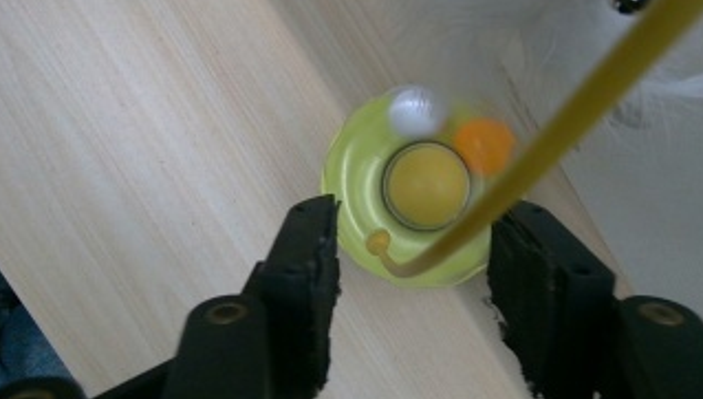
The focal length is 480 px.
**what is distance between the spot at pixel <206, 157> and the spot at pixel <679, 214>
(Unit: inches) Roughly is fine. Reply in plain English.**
Taking depth into account, the spot at pixel <206, 157> and the spot at pixel <679, 214> are 8 in apart.

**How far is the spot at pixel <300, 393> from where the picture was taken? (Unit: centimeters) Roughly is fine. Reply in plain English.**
Measured from the camera, the spot at pixel <300, 393> is 8 cm away.

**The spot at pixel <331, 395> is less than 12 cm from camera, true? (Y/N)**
N

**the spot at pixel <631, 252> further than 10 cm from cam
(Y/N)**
Y

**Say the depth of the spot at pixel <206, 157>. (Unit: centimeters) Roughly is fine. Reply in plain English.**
Looking through the camera, the spot at pixel <206, 157> is about 25 cm away.

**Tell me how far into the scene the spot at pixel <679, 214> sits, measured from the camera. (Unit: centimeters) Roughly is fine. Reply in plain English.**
From where the picture was taken, the spot at pixel <679, 214> is about 17 cm away.

